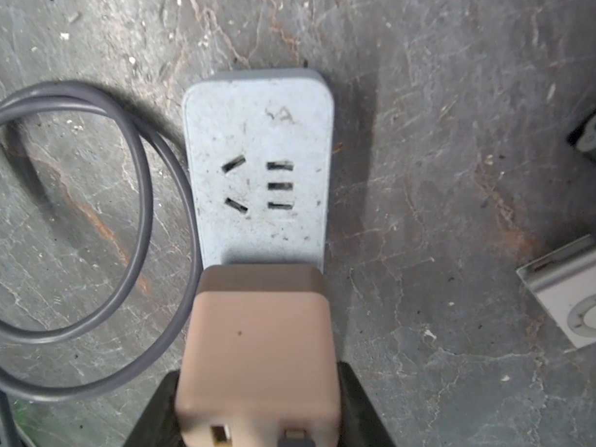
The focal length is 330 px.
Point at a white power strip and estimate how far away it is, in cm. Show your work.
Pixel: (258, 115)
Edge pixels: (189, 167), (329, 169)
Apparent size = sqrt((329 - 189)**2 + (169 - 167)**2) = 140 px
True size ~ 4.3 cm
Depth = focal length * true size / apparent size = 330 * 4.3 / 140 = 10.1 cm
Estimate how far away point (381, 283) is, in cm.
14.7
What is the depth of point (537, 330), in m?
0.146
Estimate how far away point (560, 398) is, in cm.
16.4
